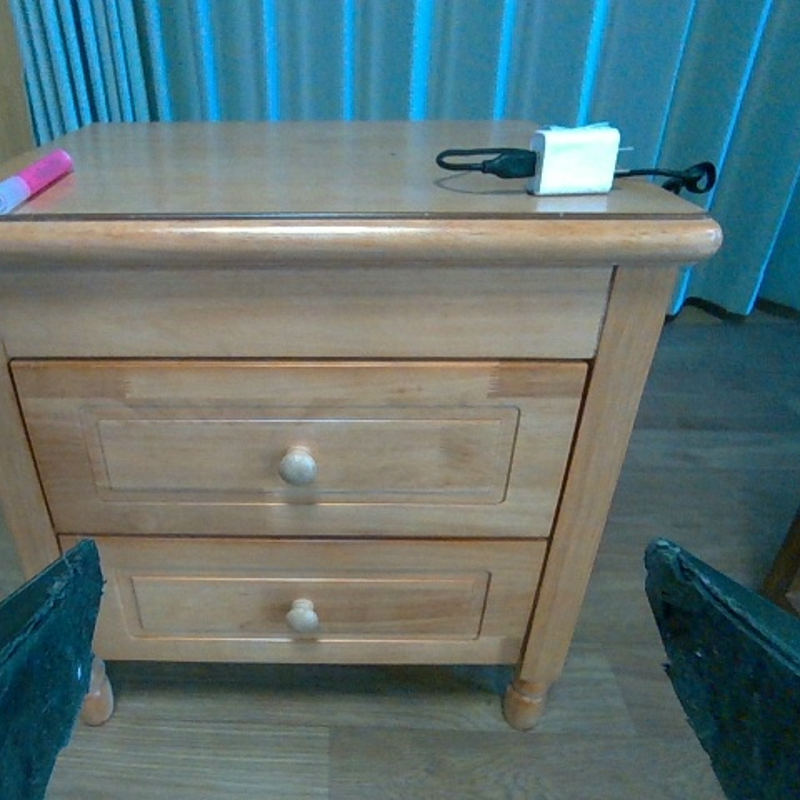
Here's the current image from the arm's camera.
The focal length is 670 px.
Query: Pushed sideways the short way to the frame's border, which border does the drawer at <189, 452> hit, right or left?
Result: left
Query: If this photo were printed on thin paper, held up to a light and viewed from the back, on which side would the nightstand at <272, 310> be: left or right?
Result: right
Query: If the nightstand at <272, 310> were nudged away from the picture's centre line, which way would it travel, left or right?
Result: left
